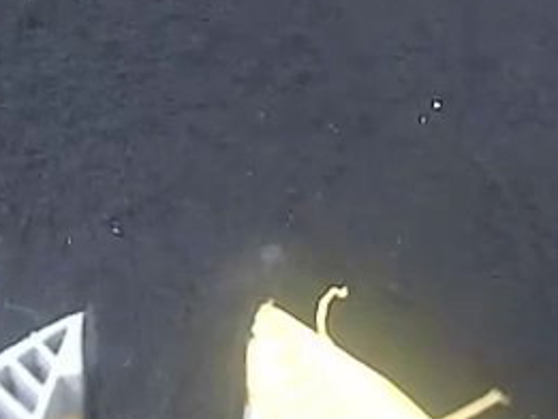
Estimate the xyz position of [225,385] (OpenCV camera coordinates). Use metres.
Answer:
(-0.012, 0.038, 0.210)

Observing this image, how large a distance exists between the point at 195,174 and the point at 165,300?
0.112 ft

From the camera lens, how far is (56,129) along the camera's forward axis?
235 mm

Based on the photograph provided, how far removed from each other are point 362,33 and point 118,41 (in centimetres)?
6.6

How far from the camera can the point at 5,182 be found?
225mm

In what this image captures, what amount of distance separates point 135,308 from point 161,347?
0.41 inches

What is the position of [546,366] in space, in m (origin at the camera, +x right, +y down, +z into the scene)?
(0.059, 0.035, 0.225)

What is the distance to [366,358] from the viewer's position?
219mm

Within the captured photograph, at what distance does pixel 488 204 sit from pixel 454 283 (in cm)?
2.4

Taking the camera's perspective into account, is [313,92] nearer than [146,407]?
No

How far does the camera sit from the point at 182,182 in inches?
9.16

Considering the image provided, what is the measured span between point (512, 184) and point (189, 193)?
0.264 feet

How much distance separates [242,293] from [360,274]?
0.028 metres

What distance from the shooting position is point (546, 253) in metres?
0.239

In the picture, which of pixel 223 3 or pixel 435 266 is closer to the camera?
pixel 435 266

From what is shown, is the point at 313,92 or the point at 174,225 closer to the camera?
the point at 174,225

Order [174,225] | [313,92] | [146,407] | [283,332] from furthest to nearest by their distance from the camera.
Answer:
[313,92]
[174,225]
[146,407]
[283,332]

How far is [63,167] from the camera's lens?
0.229 meters

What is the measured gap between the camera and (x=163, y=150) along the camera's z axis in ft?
0.776

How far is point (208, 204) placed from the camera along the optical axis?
23.1 cm

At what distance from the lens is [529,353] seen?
22.6cm

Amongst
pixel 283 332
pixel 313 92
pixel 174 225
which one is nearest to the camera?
pixel 283 332

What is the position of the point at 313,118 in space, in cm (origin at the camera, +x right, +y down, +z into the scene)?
(0.9, -2.3, 24.9)
